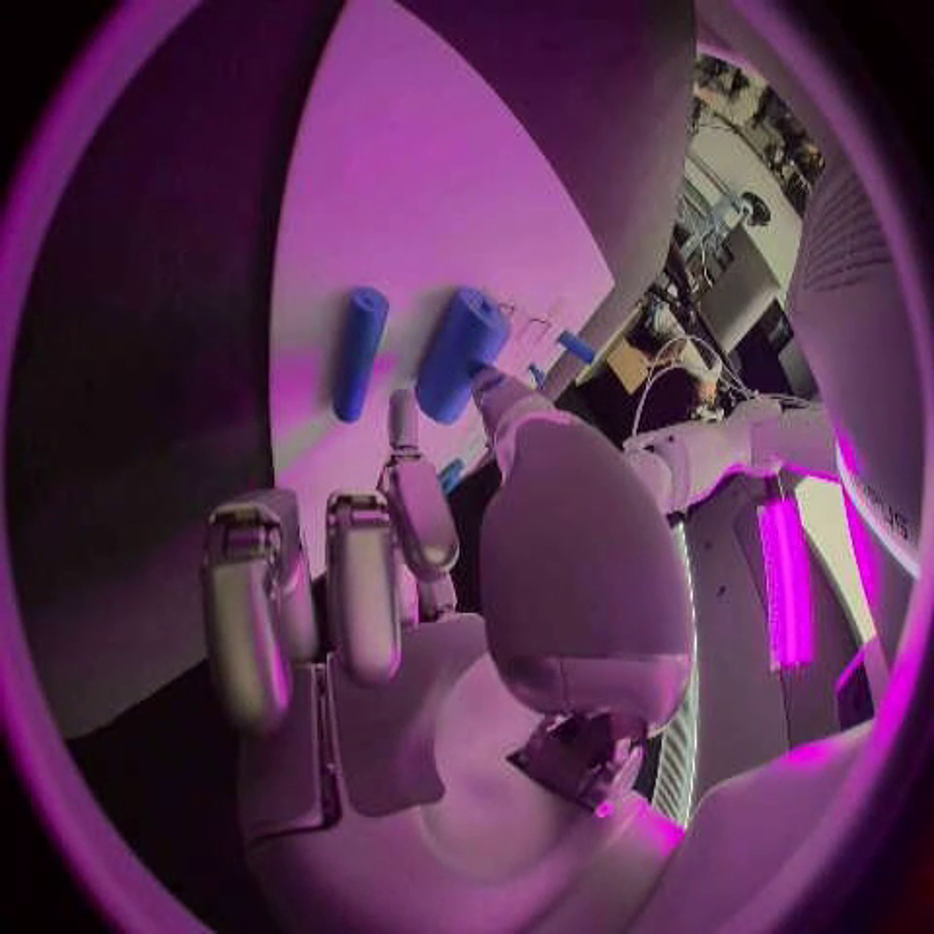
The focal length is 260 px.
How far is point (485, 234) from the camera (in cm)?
10.7
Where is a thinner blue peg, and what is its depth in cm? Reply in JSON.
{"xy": [357, 351], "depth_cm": 8.9}
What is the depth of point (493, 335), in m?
0.12
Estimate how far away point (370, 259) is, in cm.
8.0
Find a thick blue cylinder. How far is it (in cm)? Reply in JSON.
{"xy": [460, 355], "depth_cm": 12.8}
